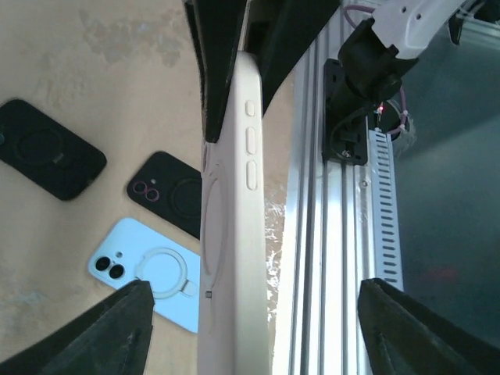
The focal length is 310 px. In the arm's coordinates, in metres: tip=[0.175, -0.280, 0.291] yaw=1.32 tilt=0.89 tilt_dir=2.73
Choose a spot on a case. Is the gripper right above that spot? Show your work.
Case: pixel (234, 226)
Spot straight below the gripper: (253, 297)
Gap right in the picture ≈ -0.006 m
Gap up in the picture ≈ 0.023 m
Picture right, in the arm's axes = (cos(yaw), sin(yaw)) = (cos(1.32), sin(1.32)) = (0.248, 0.969)
Picture up, in the arm's axes = (-sin(yaw), cos(yaw)) = (-0.969, 0.248)
Move = gap right × picture right + gap up × picture up = -0.006 × (0.248, 0.969) + 0.023 × (-0.969, 0.248) = (-0.024, 0.000) m
Goal = tip + move = (0.175, -0.280) + (-0.024, 0.000) = (0.151, -0.280) m
Length of the move = √((-0.024)² + 0.000²) = 0.024 m
Lined up (within 0.02 m)? 0.024 ≥ 0.02, so no
